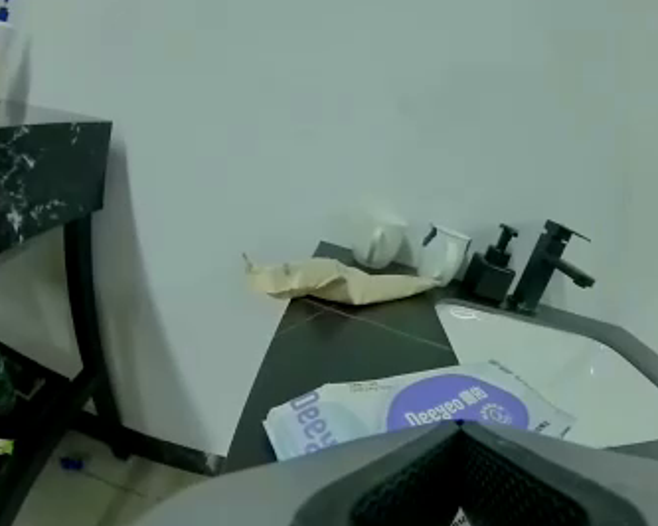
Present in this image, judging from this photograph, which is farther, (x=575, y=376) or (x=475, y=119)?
(x=475, y=119)

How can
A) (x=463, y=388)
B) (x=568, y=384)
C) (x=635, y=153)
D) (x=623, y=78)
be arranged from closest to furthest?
1. (x=463, y=388)
2. (x=568, y=384)
3. (x=623, y=78)
4. (x=635, y=153)

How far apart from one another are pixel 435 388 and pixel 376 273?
0.284 meters

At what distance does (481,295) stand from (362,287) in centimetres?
25.7

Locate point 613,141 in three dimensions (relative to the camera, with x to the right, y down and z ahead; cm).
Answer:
(53.6, -26.6, 38.9)

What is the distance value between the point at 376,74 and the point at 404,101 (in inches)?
2.42

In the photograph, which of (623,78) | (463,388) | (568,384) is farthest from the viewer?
(623,78)

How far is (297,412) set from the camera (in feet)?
0.554

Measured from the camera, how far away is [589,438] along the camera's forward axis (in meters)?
0.184

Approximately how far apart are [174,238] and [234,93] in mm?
260

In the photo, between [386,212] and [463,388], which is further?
[386,212]

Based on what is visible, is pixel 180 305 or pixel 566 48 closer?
pixel 566 48

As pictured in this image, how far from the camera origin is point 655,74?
318 mm

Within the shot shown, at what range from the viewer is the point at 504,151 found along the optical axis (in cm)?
43.7

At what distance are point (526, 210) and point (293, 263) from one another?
42.7 centimetres

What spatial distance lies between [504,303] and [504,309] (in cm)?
2.7

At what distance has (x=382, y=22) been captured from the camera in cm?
40.3

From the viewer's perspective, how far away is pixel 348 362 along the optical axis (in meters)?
0.250

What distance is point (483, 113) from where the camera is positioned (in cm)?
42.4

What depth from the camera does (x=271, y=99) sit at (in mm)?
463

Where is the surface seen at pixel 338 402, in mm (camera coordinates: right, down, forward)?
(2, 82, 173)

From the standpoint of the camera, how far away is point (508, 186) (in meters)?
0.455

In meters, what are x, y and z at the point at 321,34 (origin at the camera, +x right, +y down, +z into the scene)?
(-0.038, -0.349, 0.422)
